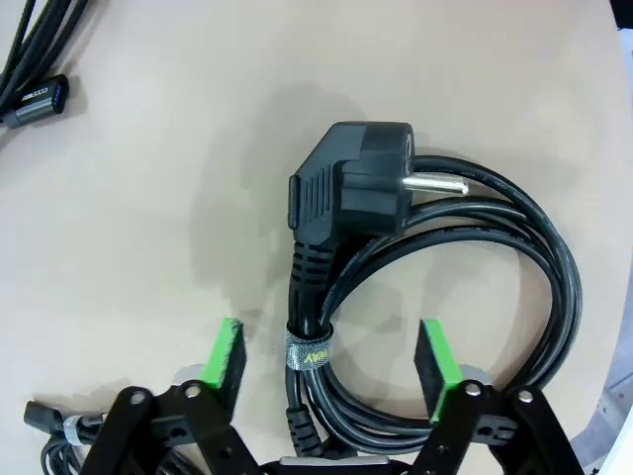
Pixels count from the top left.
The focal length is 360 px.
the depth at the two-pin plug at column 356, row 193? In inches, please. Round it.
4 in.
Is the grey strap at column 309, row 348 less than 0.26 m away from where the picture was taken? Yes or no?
Yes.
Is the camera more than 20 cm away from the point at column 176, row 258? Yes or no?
No.
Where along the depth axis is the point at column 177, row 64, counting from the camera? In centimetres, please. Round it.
12 cm.
